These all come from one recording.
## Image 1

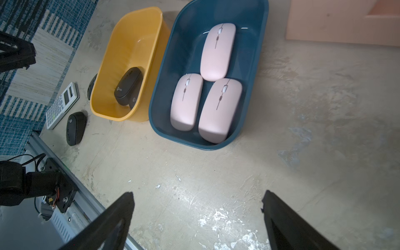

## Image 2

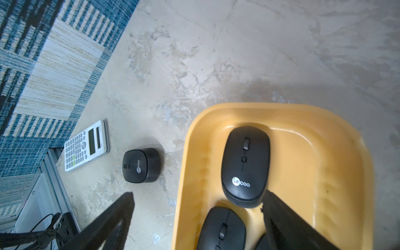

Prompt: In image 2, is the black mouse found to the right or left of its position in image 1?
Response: right

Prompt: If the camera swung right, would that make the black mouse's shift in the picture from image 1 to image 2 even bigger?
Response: no

